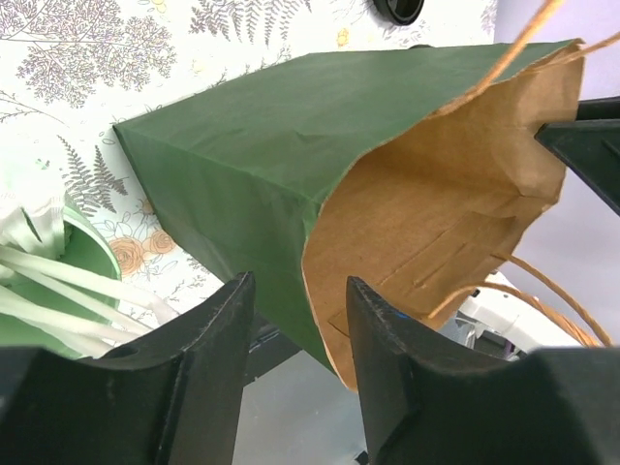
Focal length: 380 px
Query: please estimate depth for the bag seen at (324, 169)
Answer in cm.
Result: 13.3 cm
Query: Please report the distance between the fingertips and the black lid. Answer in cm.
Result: 43.6 cm
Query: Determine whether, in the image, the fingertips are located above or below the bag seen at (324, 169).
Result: below
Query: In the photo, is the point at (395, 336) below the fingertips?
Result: yes
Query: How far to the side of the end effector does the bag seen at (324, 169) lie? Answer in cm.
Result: 0.9 cm to the right
